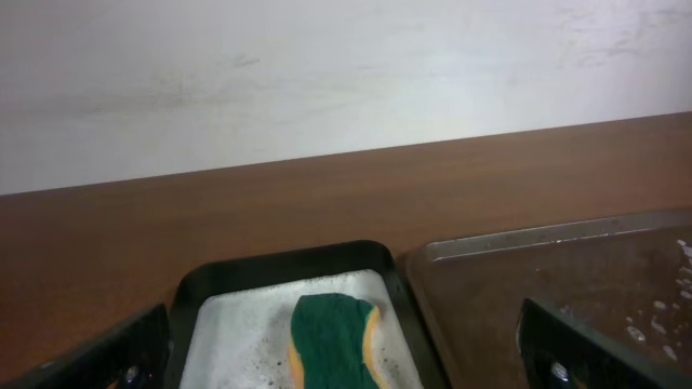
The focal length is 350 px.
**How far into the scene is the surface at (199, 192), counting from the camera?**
~55.1 cm

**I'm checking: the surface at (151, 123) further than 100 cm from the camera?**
No

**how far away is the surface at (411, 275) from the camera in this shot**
~34.4 cm

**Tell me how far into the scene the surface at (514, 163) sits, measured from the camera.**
~56.4 cm

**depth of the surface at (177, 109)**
~56.8 cm

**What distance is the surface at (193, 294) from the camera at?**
~32.3 cm

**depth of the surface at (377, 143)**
~65.2 cm

